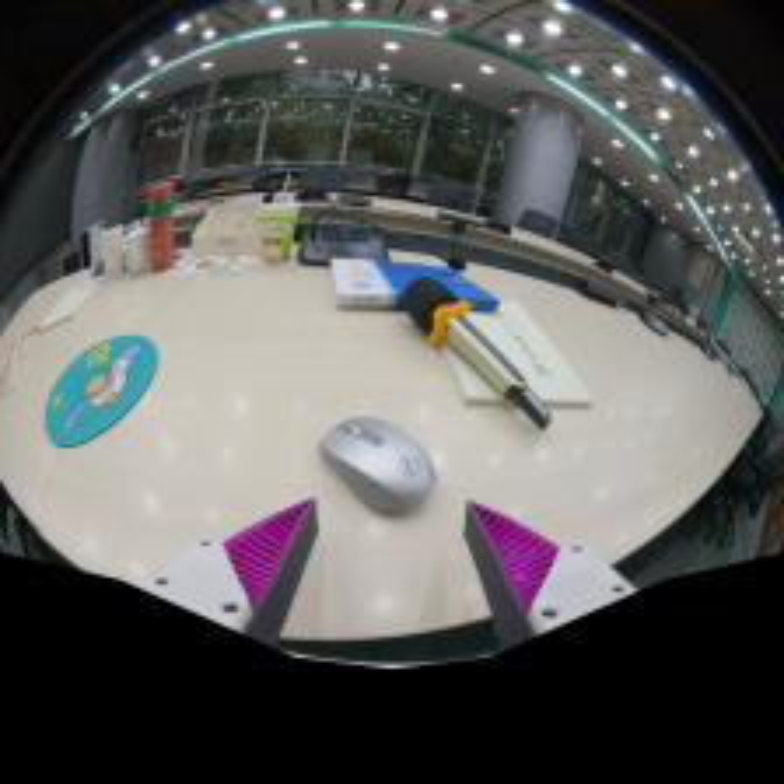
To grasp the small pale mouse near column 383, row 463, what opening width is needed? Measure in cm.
approx. 6.0 cm
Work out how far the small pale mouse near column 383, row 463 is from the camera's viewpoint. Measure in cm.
approx. 21.9 cm
